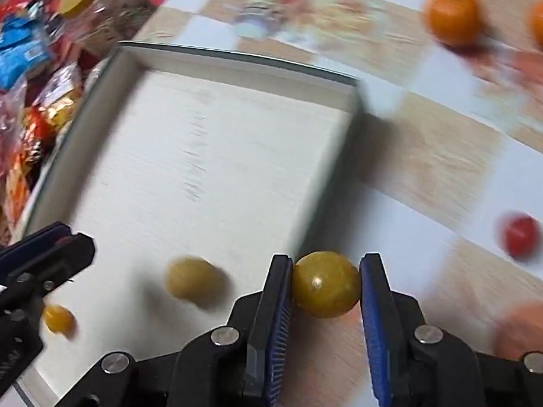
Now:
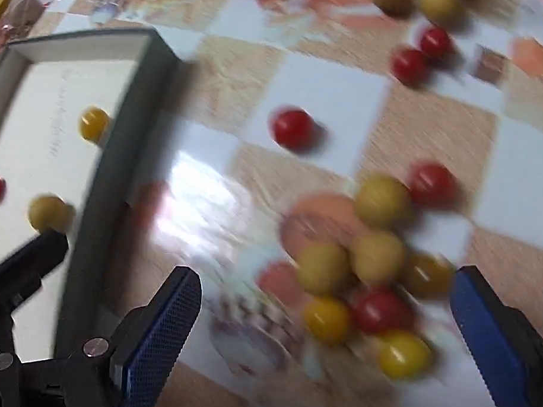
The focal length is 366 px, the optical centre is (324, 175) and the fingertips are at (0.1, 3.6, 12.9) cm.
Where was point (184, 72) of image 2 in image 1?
[378, 132]
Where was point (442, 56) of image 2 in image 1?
out of view
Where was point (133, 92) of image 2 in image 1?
[338, 157]
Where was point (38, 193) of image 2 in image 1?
[179, 252]
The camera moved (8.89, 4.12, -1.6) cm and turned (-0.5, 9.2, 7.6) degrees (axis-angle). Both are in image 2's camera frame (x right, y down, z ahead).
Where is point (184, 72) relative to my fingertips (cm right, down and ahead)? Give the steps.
Match in image 1: (378, 132)
Lens distortion: too large to triangulate
Estimated depth ~ 22.4 cm
Right of the camera ~ -9.3 cm
Down from the camera ~ -6.9 cm
Offset = (right, down, depth) - fingertips = (-9.3, -6.9, 22.4) - (0.1, 3.6, 12.9) = (-9.4, -10.5, 9.5) cm
Between the fingers? no
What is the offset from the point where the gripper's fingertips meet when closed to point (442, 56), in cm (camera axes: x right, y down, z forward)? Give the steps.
Match in image 1: out of view, so can't triangulate
Estimated depth ~ 18.6 cm
Right of the camera ~ 6.5 cm
Down from the camera ~ -6.5 cm
Offset = (right, down, depth) - fingertips = (6.5, -6.5, 18.6) - (0.1, 3.6, 12.9) = (6.4, -10.1, 5.7) cm
Between the fingers? no
